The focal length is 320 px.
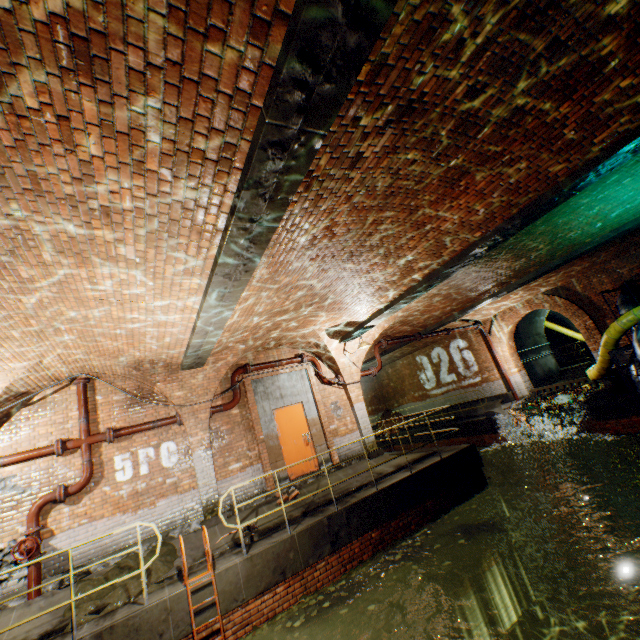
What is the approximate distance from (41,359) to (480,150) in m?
8.57

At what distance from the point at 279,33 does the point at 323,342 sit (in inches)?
350

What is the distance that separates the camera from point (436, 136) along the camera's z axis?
3.84 m

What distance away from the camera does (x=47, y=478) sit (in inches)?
285

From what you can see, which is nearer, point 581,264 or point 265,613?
point 265,613

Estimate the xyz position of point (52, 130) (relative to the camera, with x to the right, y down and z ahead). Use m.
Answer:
(-2.10, -1.49, 2.52)

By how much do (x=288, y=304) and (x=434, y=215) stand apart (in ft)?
11.9

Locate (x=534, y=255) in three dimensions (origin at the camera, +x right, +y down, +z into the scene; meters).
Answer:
(6.17, -1.86, 9.21)

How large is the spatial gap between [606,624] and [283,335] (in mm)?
11372

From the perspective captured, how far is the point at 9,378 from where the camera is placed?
6.41 meters

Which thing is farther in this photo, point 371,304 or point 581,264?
point 581,264

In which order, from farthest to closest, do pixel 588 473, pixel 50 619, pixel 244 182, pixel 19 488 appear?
pixel 588 473 → pixel 19 488 → pixel 50 619 → pixel 244 182

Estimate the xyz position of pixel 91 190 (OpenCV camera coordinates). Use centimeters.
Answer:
(-221, -125, 309)

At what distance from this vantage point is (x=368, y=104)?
290cm

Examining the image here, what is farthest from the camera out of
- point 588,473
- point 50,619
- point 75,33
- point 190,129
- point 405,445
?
point 405,445

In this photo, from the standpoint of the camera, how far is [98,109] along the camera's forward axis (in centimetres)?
243

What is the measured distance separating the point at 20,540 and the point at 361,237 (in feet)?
28.6

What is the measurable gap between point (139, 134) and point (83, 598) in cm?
841

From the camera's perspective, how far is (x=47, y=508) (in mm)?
7051

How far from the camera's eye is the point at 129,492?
7.78 meters

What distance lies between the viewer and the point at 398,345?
15.5 meters

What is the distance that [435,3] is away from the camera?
7.55ft
